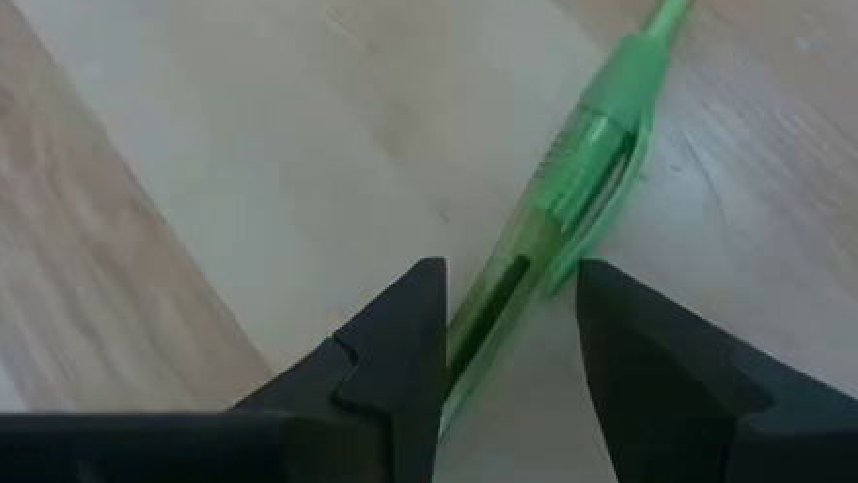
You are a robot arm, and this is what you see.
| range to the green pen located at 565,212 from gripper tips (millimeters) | 15 |
